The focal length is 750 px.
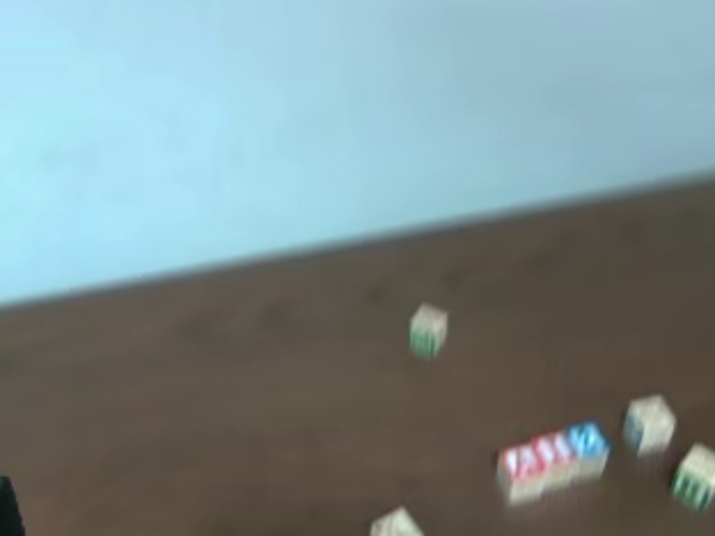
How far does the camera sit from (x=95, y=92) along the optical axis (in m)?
0.77

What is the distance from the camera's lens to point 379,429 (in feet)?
2.26

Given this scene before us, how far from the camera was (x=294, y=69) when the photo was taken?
80.6cm

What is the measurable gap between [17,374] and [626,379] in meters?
0.61

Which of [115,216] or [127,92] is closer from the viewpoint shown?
[127,92]

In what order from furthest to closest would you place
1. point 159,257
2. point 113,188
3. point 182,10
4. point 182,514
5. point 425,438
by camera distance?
point 159,257 > point 113,188 > point 182,10 > point 425,438 > point 182,514

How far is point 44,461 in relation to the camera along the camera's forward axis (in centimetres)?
67.5

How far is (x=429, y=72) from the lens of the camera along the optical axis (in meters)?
0.84

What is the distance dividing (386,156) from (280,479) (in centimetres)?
41.2

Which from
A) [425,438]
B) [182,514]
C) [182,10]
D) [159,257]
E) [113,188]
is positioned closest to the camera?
[182,514]

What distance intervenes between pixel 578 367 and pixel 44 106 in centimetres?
60.3

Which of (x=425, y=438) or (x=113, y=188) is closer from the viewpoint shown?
(x=425, y=438)

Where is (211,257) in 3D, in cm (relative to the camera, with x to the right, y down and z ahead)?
(-17.8, -1.3, 91.5)

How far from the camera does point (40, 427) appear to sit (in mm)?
706

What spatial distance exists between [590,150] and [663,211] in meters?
0.12

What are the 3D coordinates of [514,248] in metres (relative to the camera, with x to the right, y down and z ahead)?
(0.188, -0.024, 0.893)

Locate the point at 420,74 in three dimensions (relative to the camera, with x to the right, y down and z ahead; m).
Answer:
(0.072, -0.221, 0.844)

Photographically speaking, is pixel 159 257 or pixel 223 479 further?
pixel 159 257

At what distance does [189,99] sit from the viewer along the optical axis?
79.7 cm

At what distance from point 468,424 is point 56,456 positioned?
1.234 feet

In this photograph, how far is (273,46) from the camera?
2.577ft

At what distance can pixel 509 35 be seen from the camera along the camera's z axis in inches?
33.14

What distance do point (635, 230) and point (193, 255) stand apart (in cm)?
54.3
